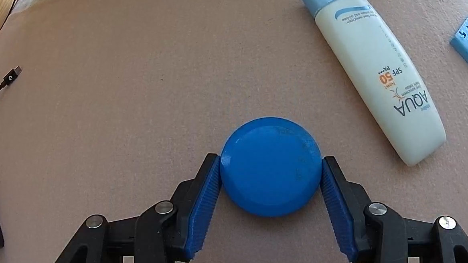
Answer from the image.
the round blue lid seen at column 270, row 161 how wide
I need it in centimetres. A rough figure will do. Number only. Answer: 5
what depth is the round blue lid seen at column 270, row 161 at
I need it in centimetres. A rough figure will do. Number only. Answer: 11
